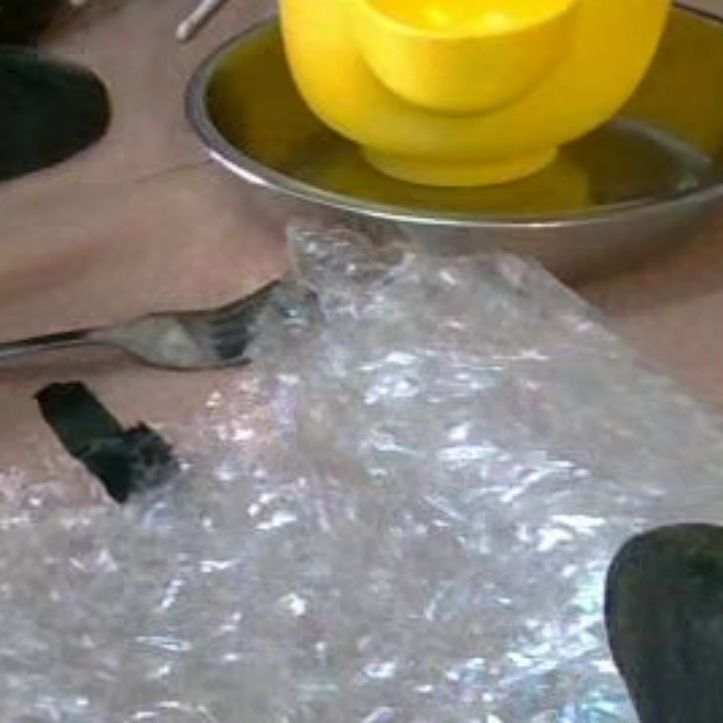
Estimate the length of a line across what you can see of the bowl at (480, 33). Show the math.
True span ≈ 9.7 cm
Opposite edges: (284, 33), (662, 33)
Apparent span = 662 − 284 = 378 px
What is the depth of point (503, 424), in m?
0.169
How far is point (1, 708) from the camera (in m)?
0.165
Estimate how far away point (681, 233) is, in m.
0.260
